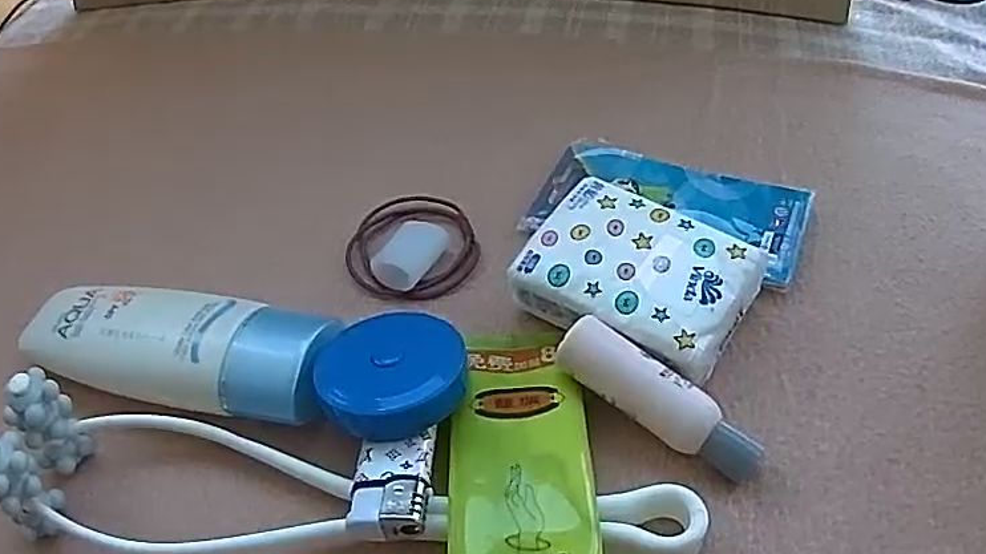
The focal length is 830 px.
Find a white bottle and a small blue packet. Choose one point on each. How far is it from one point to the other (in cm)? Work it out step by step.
White bottle: at (594, 354), depth ≈ 26.8 cm
Small blue packet: at (771, 215), depth ≈ 33.2 cm
Difference across the image ≈ 9.2 cm
Depth difference = 33.2 − 26.8 = 6.4 cm
Straight-line distance = √(difference across the image² + depth difference²) = √(9.2² + 6.4²) = 11.2 cm
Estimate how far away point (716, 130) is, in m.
0.381
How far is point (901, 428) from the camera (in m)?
0.275
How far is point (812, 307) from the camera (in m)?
0.311
